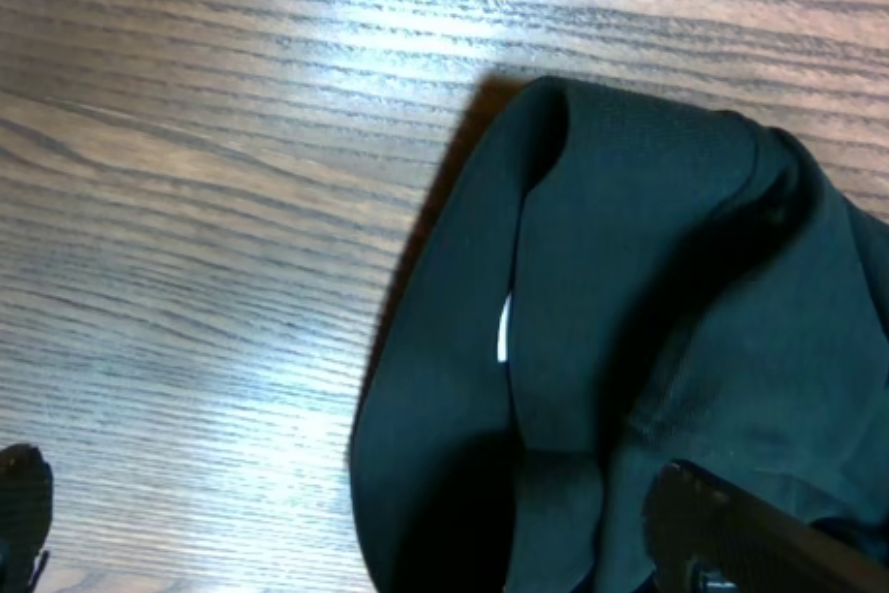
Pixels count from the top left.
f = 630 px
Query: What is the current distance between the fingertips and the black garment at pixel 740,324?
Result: roughly 15.3 cm
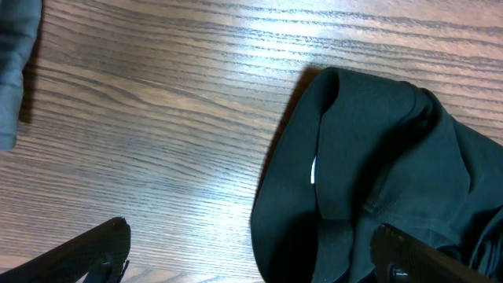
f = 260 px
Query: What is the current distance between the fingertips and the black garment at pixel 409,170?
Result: roughly 14.5 cm
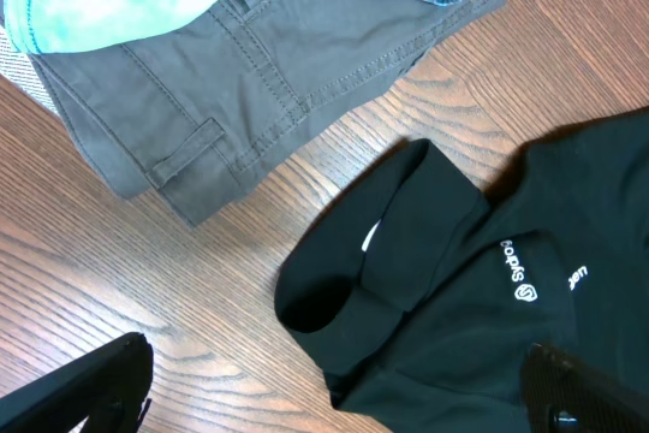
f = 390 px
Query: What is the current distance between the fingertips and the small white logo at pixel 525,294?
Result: roughly 26.4 cm
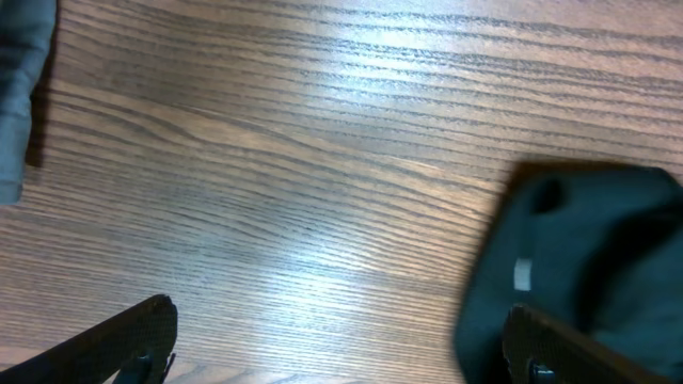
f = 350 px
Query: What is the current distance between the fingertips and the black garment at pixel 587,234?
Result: roughly 20.6 cm
